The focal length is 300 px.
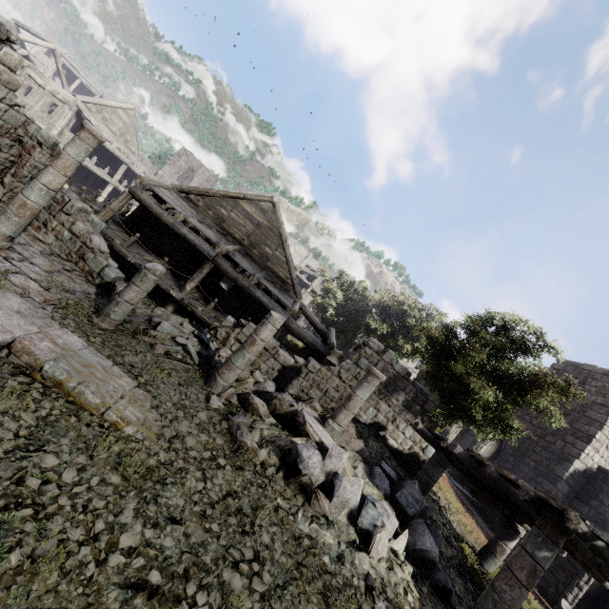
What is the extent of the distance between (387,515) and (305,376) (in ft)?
17.9

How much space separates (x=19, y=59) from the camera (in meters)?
7.75

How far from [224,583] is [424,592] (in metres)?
4.44

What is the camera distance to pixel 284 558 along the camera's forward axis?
4.95 m

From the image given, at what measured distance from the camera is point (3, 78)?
7.77 m

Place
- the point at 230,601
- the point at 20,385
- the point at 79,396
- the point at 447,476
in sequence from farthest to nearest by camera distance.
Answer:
the point at 447,476 > the point at 79,396 > the point at 20,385 > the point at 230,601

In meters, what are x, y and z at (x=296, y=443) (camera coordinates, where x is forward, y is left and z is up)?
(7.57, 0.20, -3.46)

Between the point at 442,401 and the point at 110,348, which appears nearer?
the point at 110,348

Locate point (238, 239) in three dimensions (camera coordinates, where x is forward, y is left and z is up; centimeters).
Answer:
(1566, 340, 335)

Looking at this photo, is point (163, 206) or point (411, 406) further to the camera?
point (163, 206)

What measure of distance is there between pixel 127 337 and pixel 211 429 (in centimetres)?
373

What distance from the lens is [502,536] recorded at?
32.8 feet

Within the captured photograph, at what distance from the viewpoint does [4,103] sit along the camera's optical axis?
27.0 feet

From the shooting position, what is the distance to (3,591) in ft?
9.32

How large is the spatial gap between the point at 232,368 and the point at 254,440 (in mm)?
2087

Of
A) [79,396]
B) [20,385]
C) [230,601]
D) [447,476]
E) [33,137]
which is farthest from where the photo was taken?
[447,476]

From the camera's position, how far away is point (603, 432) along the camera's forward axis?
14.3 metres

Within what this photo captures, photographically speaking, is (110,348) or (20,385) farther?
(110,348)

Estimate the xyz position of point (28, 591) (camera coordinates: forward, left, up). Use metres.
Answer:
(2.94, 2.67, -2.77)

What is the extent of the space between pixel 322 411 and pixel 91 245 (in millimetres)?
9902

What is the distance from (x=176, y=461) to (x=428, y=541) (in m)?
6.08

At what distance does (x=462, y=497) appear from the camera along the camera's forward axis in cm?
1509

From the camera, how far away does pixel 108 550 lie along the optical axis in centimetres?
364
